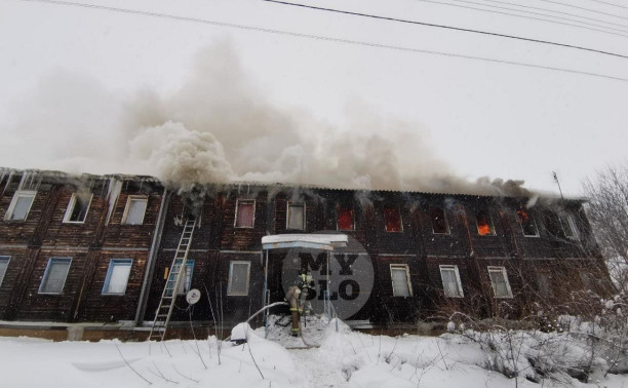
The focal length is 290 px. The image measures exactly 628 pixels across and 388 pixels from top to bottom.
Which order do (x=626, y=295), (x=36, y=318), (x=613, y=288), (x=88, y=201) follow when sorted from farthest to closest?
1. (x=88, y=201)
2. (x=36, y=318)
3. (x=613, y=288)
4. (x=626, y=295)

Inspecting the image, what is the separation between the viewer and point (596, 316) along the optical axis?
6863 mm

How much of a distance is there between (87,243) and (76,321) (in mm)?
3121

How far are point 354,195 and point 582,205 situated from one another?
480 inches

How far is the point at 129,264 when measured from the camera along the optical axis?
487 inches

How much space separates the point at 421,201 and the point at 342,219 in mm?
4292

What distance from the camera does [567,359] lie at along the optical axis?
6.14 meters

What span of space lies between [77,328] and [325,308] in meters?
9.29

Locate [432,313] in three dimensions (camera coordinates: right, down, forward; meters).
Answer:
(5.22, 5.27, 12.77)

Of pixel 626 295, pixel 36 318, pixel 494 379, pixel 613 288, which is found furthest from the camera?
pixel 36 318

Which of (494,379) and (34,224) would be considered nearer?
(494,379)

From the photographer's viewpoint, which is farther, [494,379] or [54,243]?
[54,243]

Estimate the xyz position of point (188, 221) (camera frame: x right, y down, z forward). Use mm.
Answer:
(-5768, 1248, 13297)

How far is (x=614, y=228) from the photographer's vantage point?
1238cm

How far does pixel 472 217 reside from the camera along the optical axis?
49.4 ft

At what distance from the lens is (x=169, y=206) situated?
13.5 m

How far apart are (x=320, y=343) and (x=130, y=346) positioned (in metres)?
5.79

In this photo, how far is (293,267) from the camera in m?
13.0

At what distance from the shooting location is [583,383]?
19.0ft

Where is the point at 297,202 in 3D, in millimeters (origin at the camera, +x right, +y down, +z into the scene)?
(-845, 435, 14453)

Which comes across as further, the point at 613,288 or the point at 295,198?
the point at 295,198

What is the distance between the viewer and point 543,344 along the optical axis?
6250 millimetres

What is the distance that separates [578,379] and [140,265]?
14.3 metres
